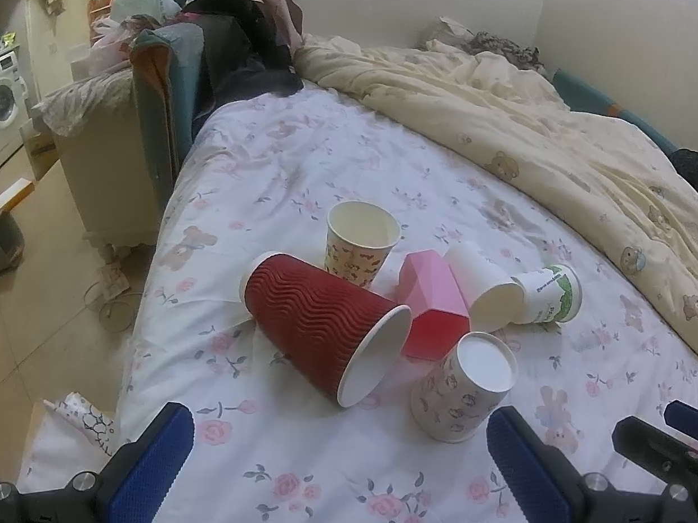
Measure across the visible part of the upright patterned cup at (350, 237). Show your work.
Real span ≈ 5.8 cm
Opposite edges: (327, 227), (388, 255)
Span in pixels = √((388 - 327)² + (255 - 227)²) = 67 px
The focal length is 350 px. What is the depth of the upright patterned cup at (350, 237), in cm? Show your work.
Distance from the camera = focal length × real span / span in pixels = 350 × 5.8 / 67 = 30.3 cm
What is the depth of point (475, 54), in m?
1.127
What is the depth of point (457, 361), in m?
0.224
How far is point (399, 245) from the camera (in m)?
0.401
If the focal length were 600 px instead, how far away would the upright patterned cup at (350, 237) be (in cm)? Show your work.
Distance from the camera = focal length × real span / span in pixels = 600 × 5.8 / 67 = 51.9 cm
